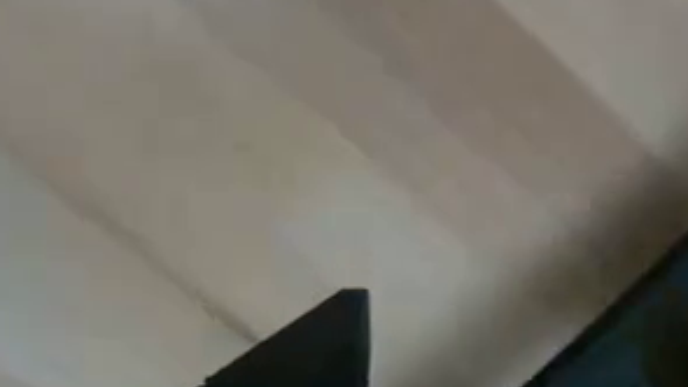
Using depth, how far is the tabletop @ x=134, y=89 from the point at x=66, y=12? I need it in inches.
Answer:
Going straight from the tabletop @ x=134, y=89 to the point at x=66, y=12 covers 0.7 in.
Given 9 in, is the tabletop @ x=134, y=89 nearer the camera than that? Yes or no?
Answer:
yes
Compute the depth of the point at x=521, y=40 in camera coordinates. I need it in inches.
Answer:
The range from the camera to the point at x=521, y=40 is 6.2 in.
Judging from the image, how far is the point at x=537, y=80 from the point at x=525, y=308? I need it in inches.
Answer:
The segment joining the point at x=537, y=80 and the point at x=525, y=308 has a length of 2.1 in.
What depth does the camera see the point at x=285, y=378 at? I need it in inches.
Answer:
The depth of the point at x=285, y=378 is 3.1 in.
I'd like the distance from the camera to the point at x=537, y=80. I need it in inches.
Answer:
Looking through the camera, the point at x=537, y=80 is about 6.3 in away.
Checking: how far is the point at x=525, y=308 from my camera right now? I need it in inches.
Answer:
The point at x=525, y=308 is at a depth of 6.9 in.
